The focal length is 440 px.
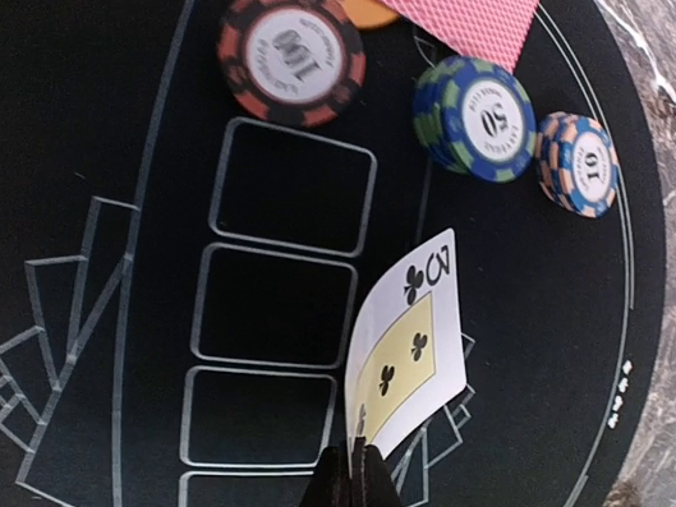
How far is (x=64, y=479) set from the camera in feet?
0.34

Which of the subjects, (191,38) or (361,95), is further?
(361,95)

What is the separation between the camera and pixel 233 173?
11.7 centimetres

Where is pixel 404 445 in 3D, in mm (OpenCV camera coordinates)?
(24, 69, 147)

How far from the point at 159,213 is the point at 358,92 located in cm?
6.9

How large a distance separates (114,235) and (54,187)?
0.02m

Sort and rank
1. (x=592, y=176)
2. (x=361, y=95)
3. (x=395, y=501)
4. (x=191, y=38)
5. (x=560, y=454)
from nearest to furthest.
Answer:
(x=395, y=501)
(x=191, y=38)
(x=361, y=95)
(x=592, y=176)
(x=560, y=454)

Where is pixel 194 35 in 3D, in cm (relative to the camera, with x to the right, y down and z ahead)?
(-4.0, -6.1, 10.8)

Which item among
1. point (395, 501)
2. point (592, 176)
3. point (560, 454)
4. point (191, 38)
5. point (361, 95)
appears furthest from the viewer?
point (560, 454)

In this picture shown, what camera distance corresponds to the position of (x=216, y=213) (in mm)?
116

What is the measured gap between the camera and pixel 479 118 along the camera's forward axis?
126 mm

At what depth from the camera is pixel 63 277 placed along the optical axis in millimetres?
101

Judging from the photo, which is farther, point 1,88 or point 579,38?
point 579,38

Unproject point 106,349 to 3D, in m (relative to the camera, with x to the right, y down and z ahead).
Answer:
(-0.063, 0.026, 0.107)

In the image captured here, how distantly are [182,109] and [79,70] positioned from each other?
1.24 inches

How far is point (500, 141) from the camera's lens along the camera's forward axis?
0.13m

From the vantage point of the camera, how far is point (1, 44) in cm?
8.6

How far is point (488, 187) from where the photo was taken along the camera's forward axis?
15.1 centimetres

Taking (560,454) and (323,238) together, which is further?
(560,454)

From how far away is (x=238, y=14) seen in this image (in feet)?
0.33

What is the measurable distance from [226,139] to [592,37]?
18.3 centimetres

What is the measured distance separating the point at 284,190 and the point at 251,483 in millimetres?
93

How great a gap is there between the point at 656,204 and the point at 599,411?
12.2 centimetres
